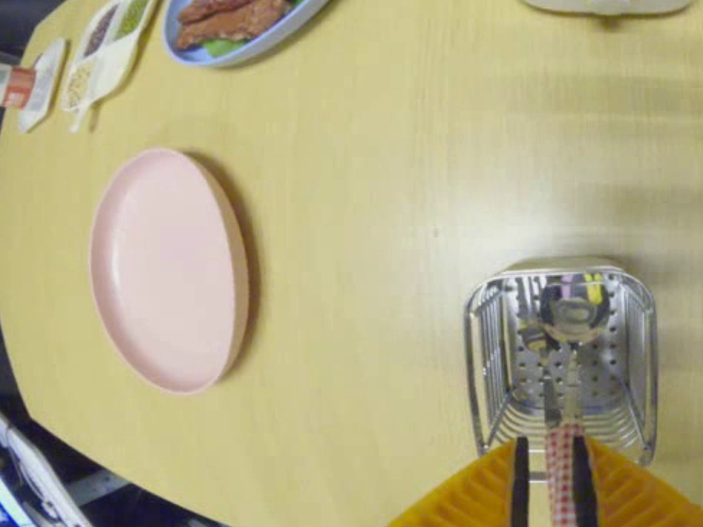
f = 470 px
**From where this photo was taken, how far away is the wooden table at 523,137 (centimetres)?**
25.7 centimetres

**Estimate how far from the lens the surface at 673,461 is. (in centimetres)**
22.0 centimetres

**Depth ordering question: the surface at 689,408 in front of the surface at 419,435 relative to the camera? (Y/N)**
Y

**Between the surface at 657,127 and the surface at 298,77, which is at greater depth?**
the surface at 298,77

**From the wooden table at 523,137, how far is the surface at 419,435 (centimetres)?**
23.8 centimetres

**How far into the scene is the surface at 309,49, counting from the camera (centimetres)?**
32.8 centimetres

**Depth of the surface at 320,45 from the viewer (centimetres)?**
32.3 centimetres

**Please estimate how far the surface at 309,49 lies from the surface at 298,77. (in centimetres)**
2.6 centimetres

